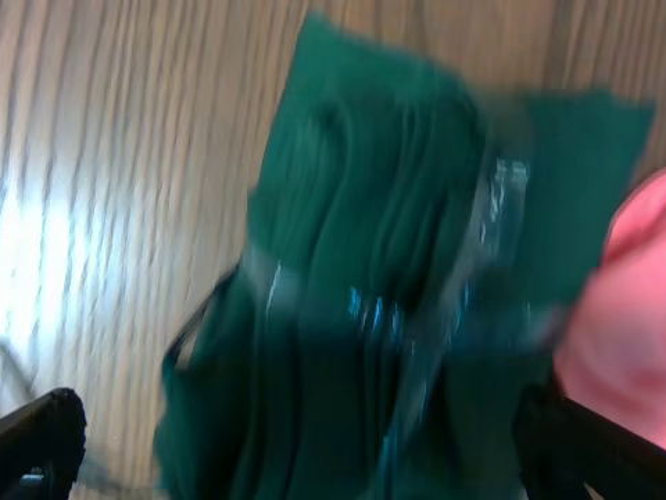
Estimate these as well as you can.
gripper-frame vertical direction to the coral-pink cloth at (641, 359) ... down
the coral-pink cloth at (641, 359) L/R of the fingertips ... right
